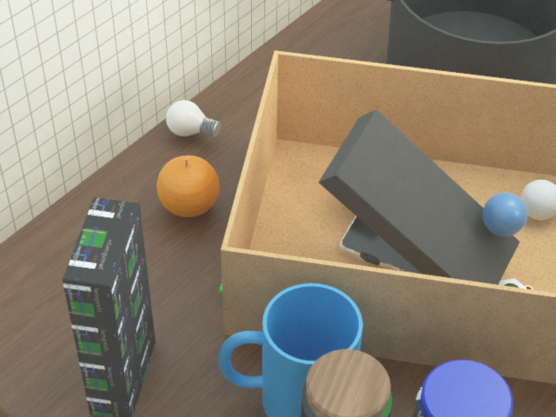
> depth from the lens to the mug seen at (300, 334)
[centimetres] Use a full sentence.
The camera sees the mug seen at (300, 334) at a depth of 98.1 centimeters.
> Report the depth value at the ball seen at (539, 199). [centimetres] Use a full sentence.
The camera is separated from the ball seen at (539, 199) by 110.1 centimeters.
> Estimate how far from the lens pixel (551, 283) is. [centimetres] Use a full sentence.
The distance between the lens and pixel (551, 283) is 107.4 centimeters.
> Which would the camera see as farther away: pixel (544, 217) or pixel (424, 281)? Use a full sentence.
Of pixel (544, 217) and pixel (424, 281), the more distant from the viewpoint is pixel (544, 217).
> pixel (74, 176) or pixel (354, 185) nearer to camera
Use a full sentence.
Weighing pixel (74, 176) against pixel (354, 185) for camera distance, the nearer is pixel (354, 185).
